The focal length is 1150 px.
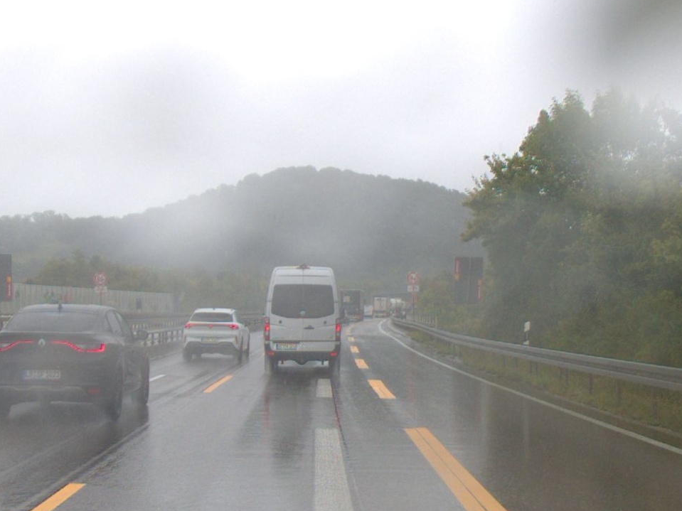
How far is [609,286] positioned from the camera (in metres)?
34.7

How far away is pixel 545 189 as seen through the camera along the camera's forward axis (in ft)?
149

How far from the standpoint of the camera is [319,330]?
93.5ft

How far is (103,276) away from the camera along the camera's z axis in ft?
221

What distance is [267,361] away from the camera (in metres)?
28.6

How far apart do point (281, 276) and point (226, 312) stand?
646cm

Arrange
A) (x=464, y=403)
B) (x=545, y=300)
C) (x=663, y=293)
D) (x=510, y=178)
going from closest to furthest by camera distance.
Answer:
(x=663, y=293) < (x=545, y=300) < (x=510, y=178) < (x=464, y=403)

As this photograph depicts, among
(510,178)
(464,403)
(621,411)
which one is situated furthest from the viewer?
(464,403)

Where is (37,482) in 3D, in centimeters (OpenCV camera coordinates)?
(-383, 272, 1441)

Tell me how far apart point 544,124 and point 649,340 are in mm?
17626

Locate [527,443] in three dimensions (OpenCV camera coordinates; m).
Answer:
(4.55, 4.38, 27.83)

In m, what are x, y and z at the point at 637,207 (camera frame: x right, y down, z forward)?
(8.45, -1.29, 32.73)

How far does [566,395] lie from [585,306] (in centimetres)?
1725

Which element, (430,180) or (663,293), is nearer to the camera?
(663,293)

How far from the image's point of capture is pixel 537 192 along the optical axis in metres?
46.0

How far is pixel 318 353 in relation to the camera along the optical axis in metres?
28.4

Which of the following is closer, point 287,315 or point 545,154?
point 287,315

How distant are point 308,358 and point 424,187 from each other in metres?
41.4

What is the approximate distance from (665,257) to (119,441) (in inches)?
728

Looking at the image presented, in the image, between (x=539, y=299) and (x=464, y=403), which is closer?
(x=539, y=299)

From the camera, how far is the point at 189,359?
3443 cm

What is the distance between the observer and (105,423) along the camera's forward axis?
585 inches

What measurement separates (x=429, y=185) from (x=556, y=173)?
24489 millimetres
